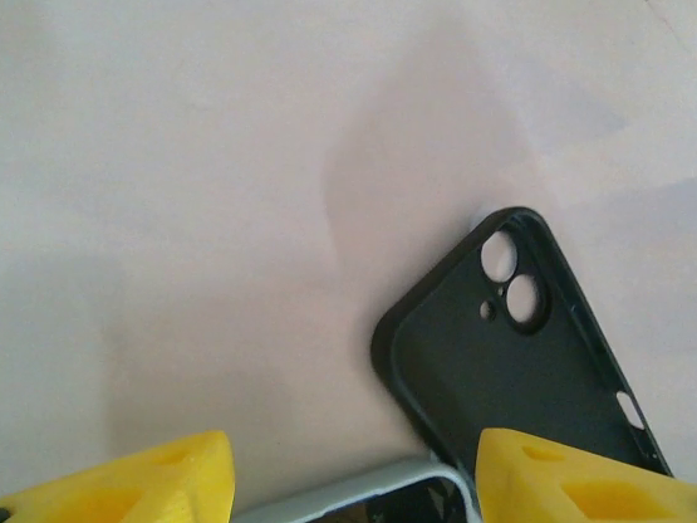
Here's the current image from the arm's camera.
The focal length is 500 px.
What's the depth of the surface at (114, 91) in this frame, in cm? approx. 10.8 cm
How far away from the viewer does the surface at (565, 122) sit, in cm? approx. 18.8 cm
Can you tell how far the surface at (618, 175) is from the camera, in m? approx. 0.204 m
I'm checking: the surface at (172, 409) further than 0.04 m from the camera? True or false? true
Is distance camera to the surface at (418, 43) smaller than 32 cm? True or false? true
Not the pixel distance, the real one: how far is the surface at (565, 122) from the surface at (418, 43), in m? approx. 0.072 m
